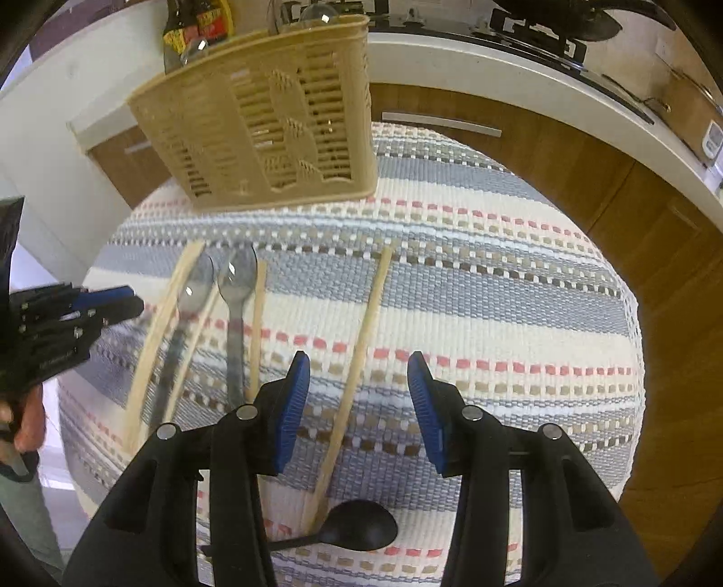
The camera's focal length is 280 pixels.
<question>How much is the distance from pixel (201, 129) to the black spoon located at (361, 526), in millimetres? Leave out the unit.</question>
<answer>268</answer>
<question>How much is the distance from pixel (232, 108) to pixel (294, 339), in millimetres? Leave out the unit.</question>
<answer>163</answer>
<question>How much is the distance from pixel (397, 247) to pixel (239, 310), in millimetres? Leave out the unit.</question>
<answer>124</answer>
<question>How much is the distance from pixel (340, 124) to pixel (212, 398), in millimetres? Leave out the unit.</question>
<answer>204</answer>
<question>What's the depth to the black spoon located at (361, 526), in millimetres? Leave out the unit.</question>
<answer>104</answer>
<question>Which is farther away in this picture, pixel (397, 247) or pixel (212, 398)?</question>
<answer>pixel (397, 247)</answer>
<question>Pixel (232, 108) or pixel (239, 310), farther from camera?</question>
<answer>pixel (239, 310)</answer>
